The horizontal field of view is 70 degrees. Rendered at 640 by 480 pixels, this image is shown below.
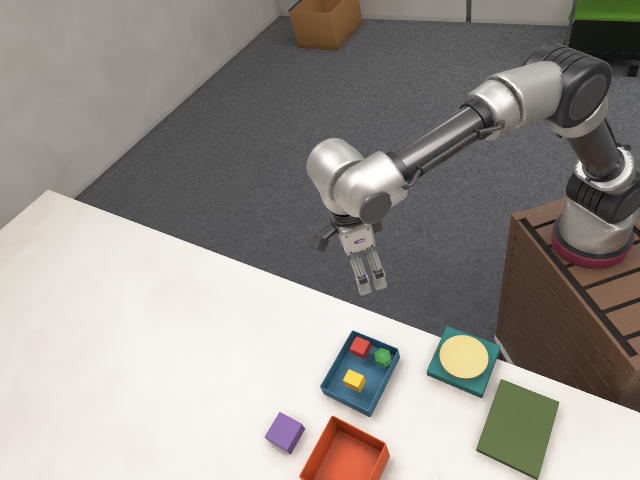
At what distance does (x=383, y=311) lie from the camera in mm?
2168

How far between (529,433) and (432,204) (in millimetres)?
1663

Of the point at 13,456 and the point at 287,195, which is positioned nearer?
the point at 13,456

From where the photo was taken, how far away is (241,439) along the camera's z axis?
116.2 centimetres

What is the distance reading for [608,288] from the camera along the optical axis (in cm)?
108.5

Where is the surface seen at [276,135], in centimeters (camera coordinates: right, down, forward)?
(-31.5, -75.7, 331.0)

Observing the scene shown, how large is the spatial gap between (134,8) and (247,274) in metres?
2.814

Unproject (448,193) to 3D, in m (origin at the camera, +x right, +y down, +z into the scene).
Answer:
(0.723, -0.262, 2.571)

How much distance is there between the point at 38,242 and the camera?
187.9 cm

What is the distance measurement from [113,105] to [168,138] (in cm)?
44.6

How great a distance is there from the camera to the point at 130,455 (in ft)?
3.931

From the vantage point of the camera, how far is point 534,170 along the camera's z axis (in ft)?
8.338

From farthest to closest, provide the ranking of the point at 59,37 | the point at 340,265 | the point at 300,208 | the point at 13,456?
1. the point at 59,37
2. the point at 300,208
3. the point at 340,265
4. the point at 13,456

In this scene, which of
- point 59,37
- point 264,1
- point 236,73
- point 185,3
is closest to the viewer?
point 59,37

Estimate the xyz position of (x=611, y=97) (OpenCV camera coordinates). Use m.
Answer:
(1.781, -0.871, 2.792)

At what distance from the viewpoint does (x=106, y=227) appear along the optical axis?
184.5cm

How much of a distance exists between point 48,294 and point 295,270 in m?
1.163

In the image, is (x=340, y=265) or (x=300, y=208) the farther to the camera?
(x=300, y=208)

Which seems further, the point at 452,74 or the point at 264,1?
the point at 264,1

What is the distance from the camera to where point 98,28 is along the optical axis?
3172 mm

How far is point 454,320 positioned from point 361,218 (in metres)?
1.576

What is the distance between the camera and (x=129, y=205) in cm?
314.9

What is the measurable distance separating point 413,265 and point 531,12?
2463 mm
